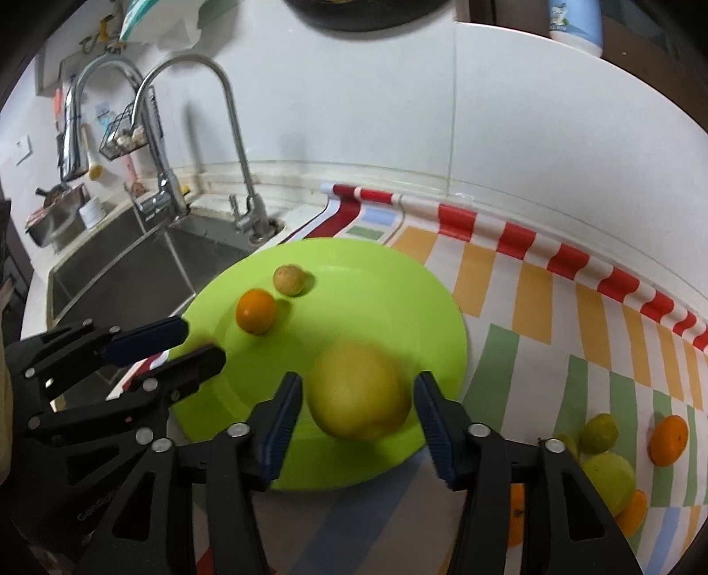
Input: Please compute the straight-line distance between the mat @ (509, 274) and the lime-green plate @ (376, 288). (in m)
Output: approximately 0.139 m
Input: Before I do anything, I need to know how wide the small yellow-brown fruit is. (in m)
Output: approximately 0.027 m
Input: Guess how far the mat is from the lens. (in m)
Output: approximately 0.244 m
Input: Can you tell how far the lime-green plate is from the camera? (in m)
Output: approximately 0.227 m
